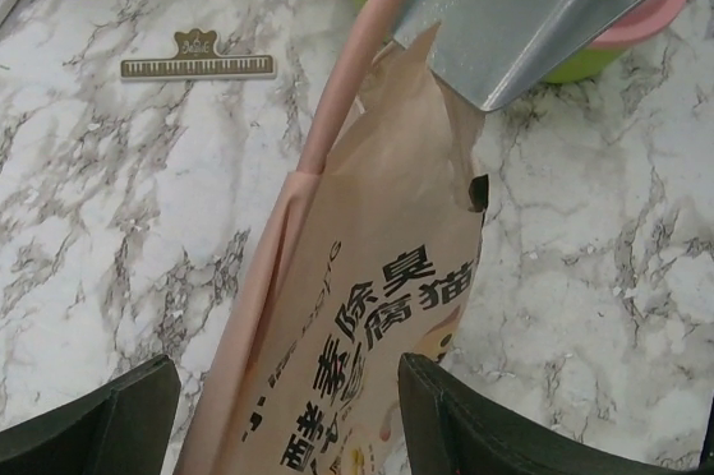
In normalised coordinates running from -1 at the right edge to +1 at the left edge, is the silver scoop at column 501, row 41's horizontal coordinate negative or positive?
negative
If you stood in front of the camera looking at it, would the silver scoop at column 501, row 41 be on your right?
no
